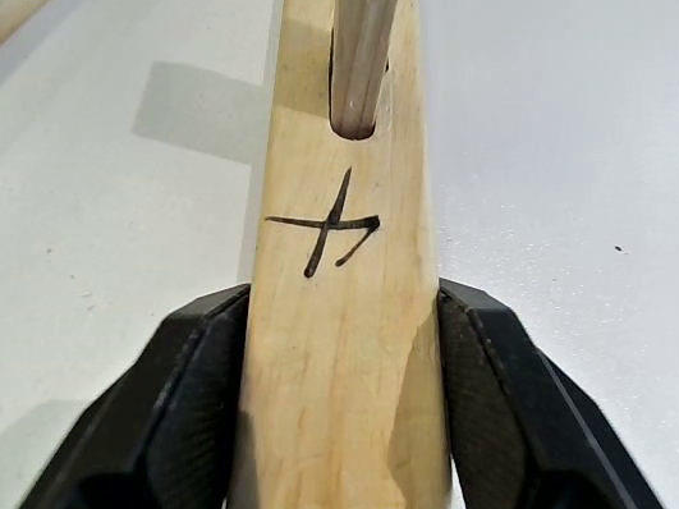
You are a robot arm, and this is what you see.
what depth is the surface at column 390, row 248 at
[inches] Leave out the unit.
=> 4
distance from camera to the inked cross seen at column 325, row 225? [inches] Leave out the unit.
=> 4
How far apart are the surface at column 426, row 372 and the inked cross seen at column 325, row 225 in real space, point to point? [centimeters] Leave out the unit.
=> 4
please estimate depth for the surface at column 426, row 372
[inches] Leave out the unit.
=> 3
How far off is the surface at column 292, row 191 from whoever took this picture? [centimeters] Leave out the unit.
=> 10
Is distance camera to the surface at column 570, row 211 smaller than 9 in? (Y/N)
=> Y
